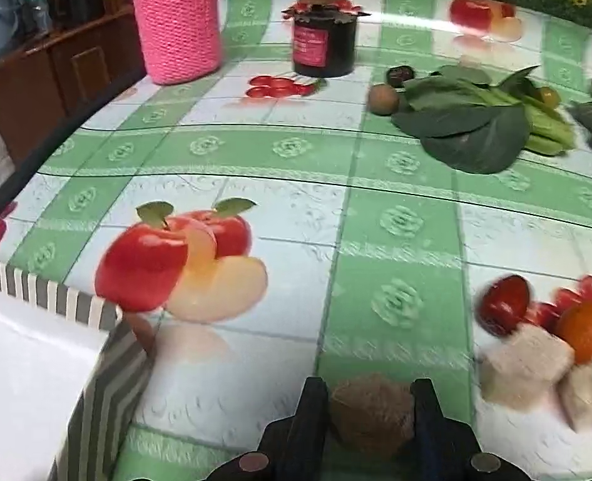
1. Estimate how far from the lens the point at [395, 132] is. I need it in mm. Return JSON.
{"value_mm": 250}
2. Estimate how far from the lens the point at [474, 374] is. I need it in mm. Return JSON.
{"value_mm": 126}
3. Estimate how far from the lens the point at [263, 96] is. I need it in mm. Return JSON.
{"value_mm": 301}
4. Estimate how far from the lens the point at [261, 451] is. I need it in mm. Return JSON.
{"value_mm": 83}
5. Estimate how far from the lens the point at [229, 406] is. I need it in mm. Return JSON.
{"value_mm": 126}
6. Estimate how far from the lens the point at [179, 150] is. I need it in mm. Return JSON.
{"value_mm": 248}
